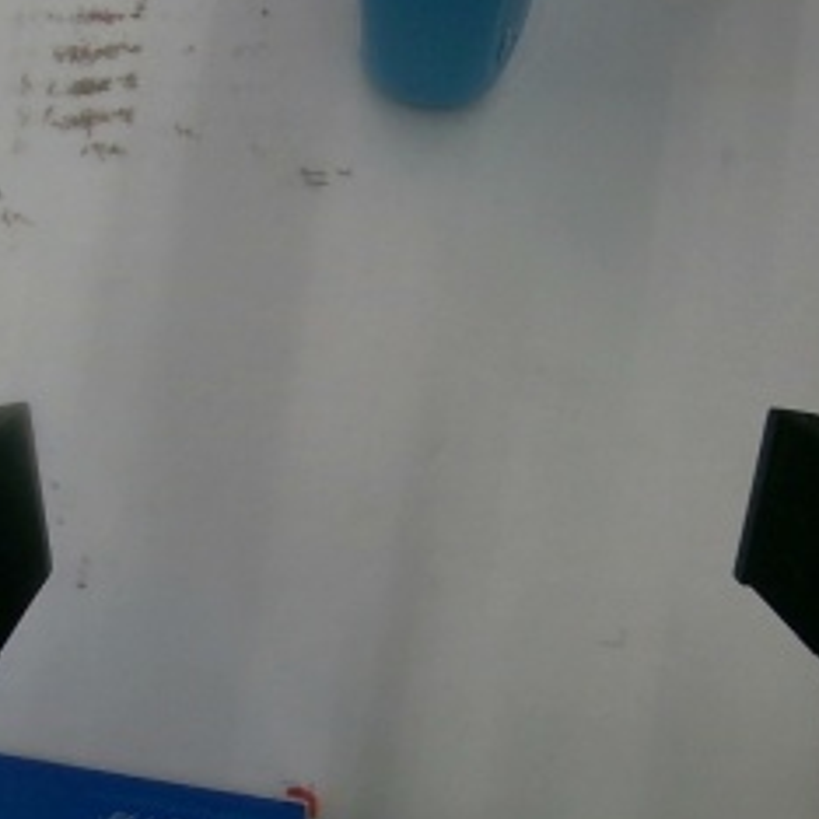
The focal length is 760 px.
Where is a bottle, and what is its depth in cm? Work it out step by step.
Position in the image: (442, 43)
Edges: (365, 50), (512, 50)
Span in the image = 512 - 365 = 147 px
True span ~ 4.1 cm
Depth = focal length * true span / span in the image = 760 * 4.1 / 147 = 21.2 cm
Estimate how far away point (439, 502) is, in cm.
22.7
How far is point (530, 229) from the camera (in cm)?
23.0
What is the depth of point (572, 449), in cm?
22.5
